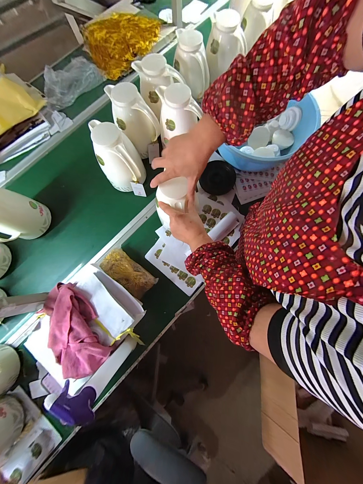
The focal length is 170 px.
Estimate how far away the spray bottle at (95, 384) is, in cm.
37.0
